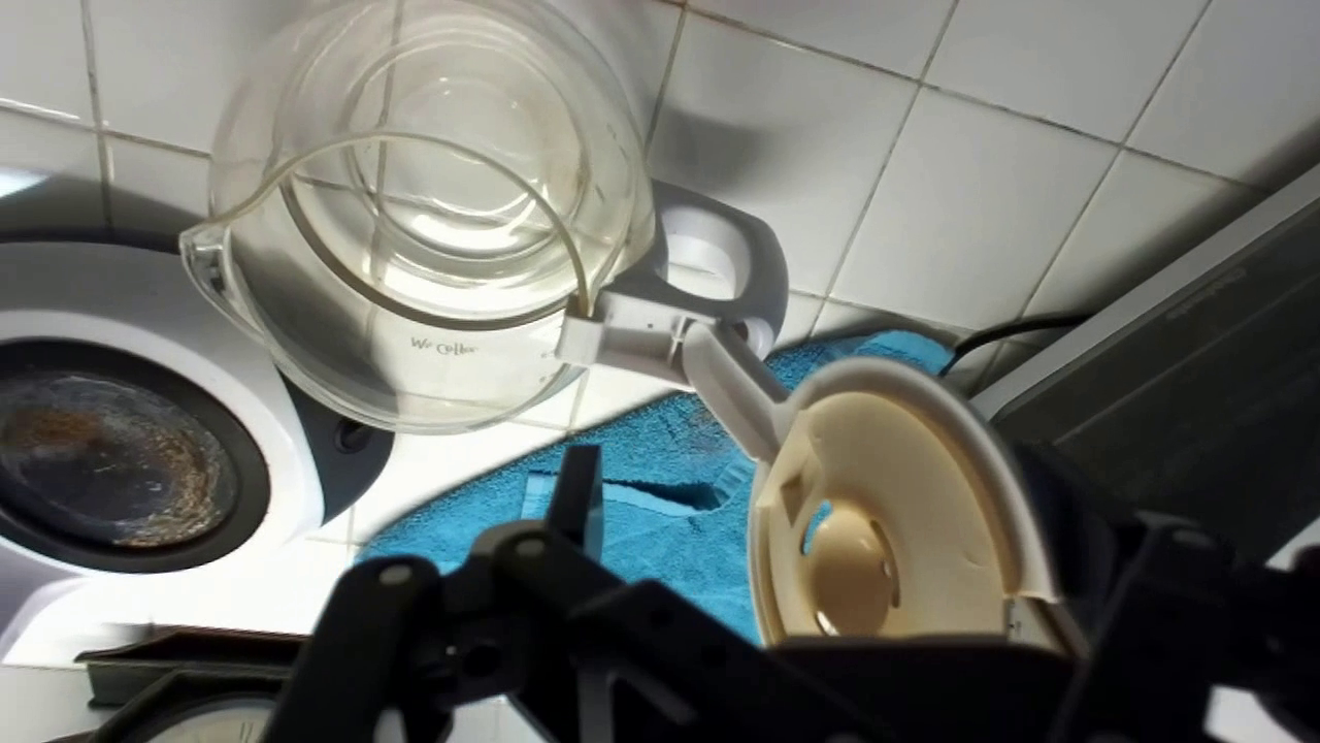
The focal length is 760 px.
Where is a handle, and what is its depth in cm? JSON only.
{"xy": [630, 333], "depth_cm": 24.5}
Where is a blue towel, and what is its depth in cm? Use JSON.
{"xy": [675, 478], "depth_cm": 44.9}
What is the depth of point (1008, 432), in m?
0.412
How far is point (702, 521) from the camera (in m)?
0.469
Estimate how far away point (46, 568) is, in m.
0.378
